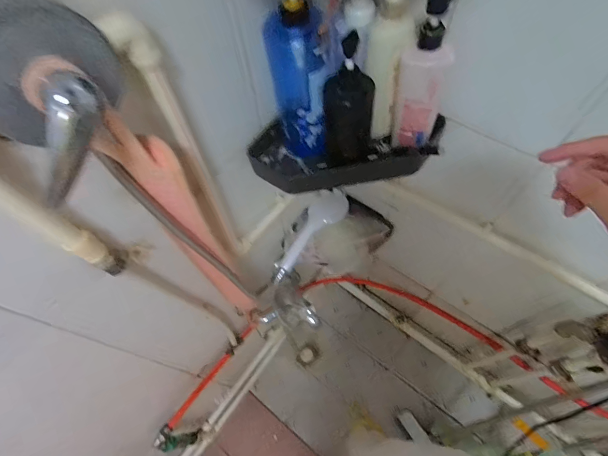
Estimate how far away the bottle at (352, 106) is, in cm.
48.9
